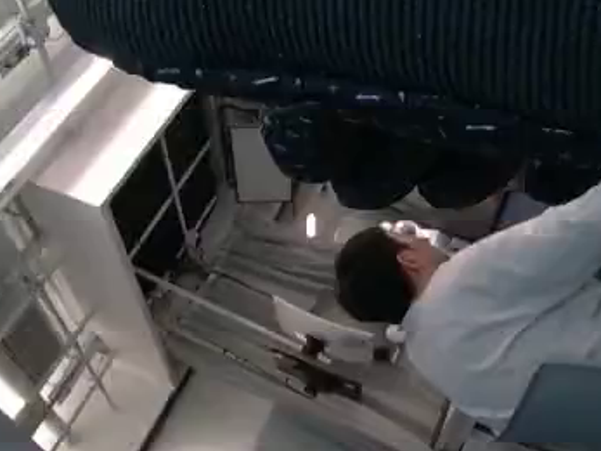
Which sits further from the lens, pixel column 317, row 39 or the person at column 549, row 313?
person at column 549, row 313

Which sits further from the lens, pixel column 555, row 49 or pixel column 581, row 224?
pixel column 581, row 224

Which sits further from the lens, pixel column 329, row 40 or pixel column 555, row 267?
pixel column 555, row 267

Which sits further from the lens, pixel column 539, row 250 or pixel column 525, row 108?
pixel column 539, row 250

